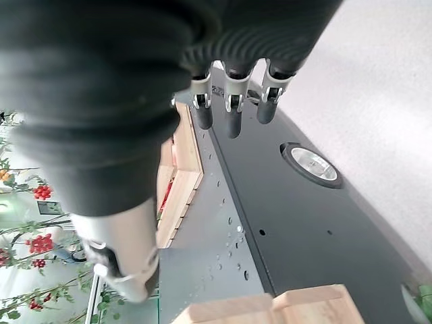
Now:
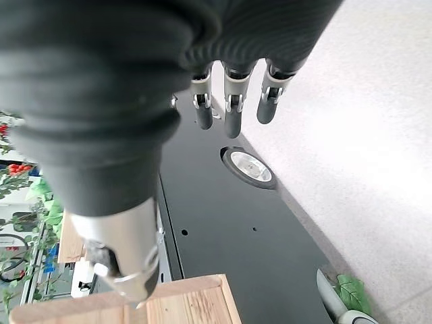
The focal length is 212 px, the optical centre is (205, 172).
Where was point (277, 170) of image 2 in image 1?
[342, 167]
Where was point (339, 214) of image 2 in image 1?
[424, 219]
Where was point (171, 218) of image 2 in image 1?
[247, 216]
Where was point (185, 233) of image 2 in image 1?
[263, 233]
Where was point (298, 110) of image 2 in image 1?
[371, 101]
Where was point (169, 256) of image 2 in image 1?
[252, 256]
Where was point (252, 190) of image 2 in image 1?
[319, 189]
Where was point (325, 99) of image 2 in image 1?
[407, 89]
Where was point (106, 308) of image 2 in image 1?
[256, 311]
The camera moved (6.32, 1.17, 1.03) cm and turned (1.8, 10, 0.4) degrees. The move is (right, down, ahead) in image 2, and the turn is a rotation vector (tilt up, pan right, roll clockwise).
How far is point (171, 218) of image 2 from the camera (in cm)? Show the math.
In image 1: (247, 216)
Lens distortion: small
Corrected for the turn = (247, 216) rotated by (-1.8, -10, -0.4) degrees = (210, 222)
Disparity in x = 210 - 171 = 39 px
Pixels from centre = 210 - 205 = 5 px
Depth = (focal length * move right - pixels from centre * move ahead) / disparity = (212 * 6.32 - 5 * 1.03) / 39 = (1339.84 - 5.15) / 39 = 1334.69 / 39 = 34.2 cm
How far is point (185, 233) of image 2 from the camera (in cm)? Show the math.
In image 1: (263, 233)
Lens distortion: small
Corrected for the turn = (263, 233) rotated by (-1.8, -10, -0.4) degrees = (225, 238)
Disparity in x = 225 - 185 = 40 px
Pixels from centre = 225 - 205 = 20 px
Depth = (focal length * move right - pixels from centre * move ahead) / disparity = (212 * 6.32 - 20 * 1.03) / 40 = (1339.84 - 20.6) / 40 = 1319.24 / 40 = 33.0 cm
